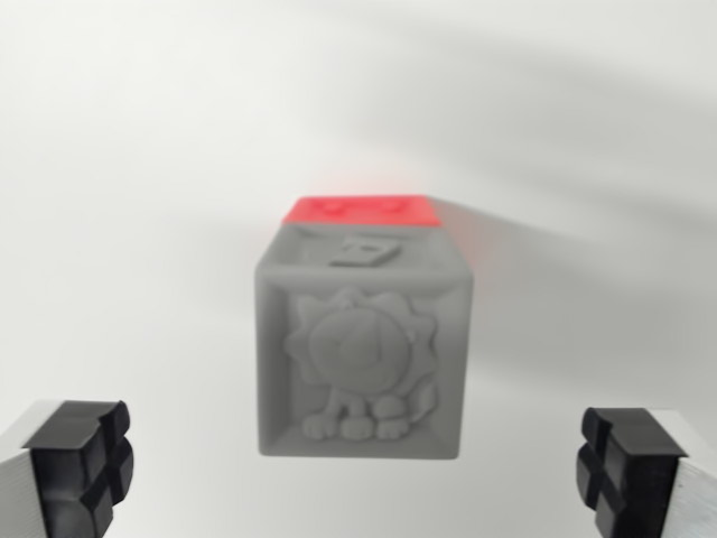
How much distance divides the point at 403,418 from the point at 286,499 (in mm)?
161

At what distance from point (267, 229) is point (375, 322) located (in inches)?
4.54

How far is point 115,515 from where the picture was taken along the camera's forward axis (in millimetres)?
288

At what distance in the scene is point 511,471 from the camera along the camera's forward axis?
0.280m

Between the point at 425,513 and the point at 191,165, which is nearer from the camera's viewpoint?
the point at 191,165

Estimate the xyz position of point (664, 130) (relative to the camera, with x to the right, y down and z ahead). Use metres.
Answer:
(0.121, -0.057, 0.233)

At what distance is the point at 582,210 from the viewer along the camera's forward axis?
0.243 metres

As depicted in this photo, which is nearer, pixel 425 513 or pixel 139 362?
pixel 139 362

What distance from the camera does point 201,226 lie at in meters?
0.246

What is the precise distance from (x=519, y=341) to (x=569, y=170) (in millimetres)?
79

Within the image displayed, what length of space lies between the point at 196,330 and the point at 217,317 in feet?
0.039

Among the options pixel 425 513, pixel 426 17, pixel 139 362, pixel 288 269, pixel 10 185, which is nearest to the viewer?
pixel 288 269

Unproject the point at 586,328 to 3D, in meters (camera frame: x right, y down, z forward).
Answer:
(0.099, 0.026, 0.258)

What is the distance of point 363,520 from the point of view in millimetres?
289

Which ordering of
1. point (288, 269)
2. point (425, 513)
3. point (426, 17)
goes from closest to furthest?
point (288, 269)
point (426, 17)
point (425, 513)

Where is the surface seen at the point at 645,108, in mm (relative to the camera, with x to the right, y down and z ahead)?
(112, -66, 231)

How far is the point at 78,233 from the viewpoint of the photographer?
24.8cm

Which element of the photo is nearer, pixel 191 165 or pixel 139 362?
pixel 191 165

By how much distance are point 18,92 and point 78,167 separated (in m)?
0.036

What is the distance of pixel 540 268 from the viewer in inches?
9.86

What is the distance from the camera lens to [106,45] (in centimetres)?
22.6

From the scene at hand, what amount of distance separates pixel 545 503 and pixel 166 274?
0.214 meters

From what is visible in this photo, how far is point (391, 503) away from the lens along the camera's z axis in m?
0.286
